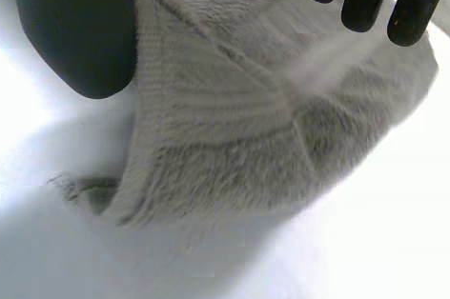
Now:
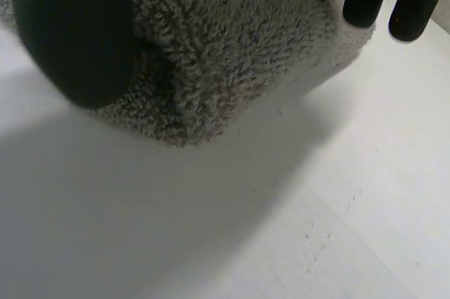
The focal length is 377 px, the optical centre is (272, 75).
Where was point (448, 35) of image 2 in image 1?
[438, 30]
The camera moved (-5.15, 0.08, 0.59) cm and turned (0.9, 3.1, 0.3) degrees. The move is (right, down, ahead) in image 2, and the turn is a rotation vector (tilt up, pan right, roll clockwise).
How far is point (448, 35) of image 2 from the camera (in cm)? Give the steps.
In image 1: (438, 30)
Lens distortion: small
Corrected for the turn = (438, 30) rotated by (-0.9, -3.1, -0.3) degrees = (414, 36)
Disparity in x = 414 − 448 = -34 px
Pixels from centre = 414 − 272 = 142 px
Depth = (focal length × move right − pixels from centre × move ahead) ÷ disparity = (377 × (-5.15) − 142 × 0.59) ÷ (-34) = (-1941.55 − 83.78) ÷ (-34) = -2025.33 ÷ (-34) = 59.6 cm
